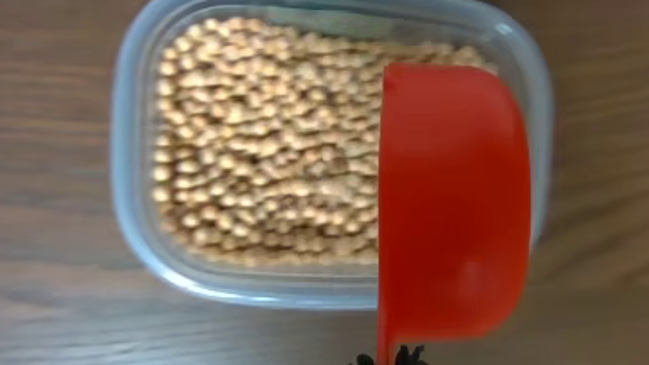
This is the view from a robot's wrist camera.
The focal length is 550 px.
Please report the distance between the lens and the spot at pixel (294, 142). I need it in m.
I'd say 0.225 m.
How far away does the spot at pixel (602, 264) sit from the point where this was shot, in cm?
Approximately 29.6 cm.
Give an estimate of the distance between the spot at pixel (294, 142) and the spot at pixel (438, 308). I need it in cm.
I get 14.4 cm.
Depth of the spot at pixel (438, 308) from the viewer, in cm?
Estimated at 8.9 cm.
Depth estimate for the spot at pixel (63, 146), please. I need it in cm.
It's about 25.7 cm away.
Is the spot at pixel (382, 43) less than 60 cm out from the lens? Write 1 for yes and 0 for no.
1
